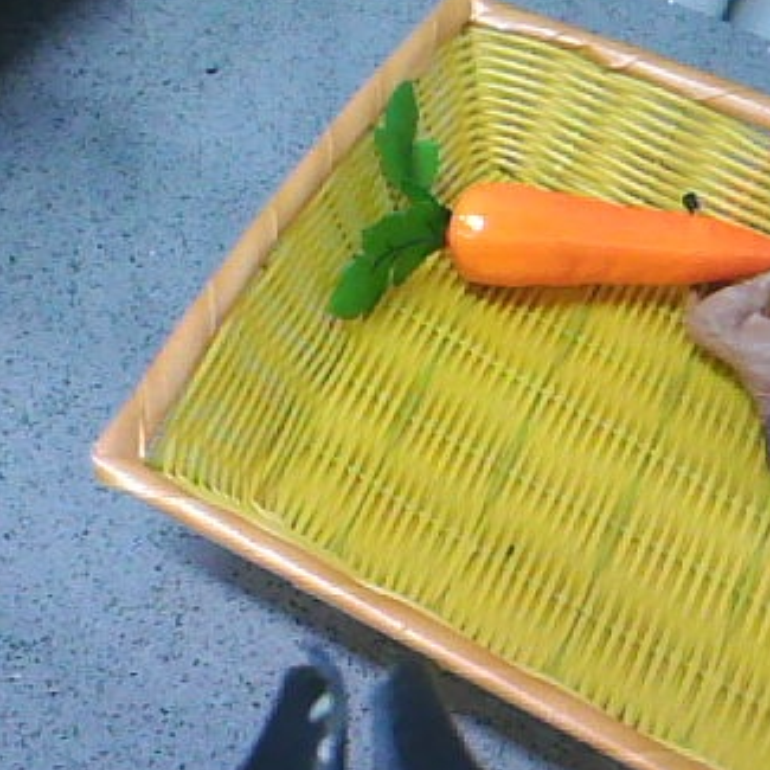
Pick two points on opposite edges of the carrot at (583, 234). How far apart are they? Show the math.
Physical span ≈ 13.0 cm
Edge pixels: (446, 234), (768, 234)
Span in the image = 768 - 446 = 322 px
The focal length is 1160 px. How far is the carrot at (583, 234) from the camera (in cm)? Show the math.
Distance = focal length · physical span / span in the image = 1160 · 13.0 / 322 = 46.8 cm
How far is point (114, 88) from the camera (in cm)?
54.7
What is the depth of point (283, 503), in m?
0.411
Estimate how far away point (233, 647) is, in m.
0.395
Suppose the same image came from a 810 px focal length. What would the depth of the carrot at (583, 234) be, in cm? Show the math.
Distance = focal length · physical span / span in the image = 810 · 13.0 / 322 = 32.7 cm
